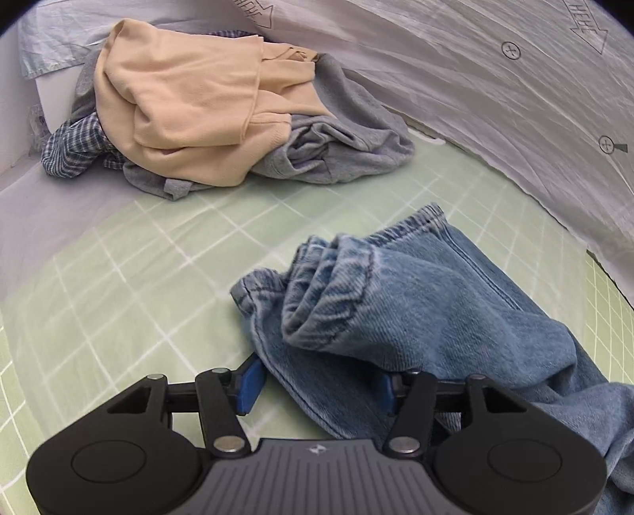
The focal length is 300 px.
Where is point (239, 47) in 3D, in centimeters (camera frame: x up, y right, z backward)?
(24.3, -7.8, -21.7)

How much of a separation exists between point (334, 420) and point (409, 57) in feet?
1.534

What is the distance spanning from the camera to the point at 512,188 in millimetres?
347

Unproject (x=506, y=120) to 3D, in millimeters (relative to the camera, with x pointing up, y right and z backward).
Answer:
(248, 279, -316)

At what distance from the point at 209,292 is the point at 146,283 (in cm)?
4.8

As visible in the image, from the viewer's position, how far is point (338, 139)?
0.236 meters

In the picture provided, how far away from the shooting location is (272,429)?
0.144 meters

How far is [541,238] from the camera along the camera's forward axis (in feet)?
0.957

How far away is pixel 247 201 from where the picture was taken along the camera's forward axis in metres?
0.239

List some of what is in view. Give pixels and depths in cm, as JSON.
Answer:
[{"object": "grey printed cover", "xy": [515, 99], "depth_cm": 28.4}]

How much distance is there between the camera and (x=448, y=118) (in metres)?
0.366

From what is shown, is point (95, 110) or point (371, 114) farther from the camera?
point (371, 114)

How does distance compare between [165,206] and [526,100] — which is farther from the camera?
[526,100]

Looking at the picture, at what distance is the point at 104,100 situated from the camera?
0.190 m

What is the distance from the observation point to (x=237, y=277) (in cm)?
19.6

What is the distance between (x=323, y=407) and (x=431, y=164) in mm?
317

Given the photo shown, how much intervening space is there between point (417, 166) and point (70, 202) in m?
0.389

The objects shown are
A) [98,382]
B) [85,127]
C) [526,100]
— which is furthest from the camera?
[526,100]
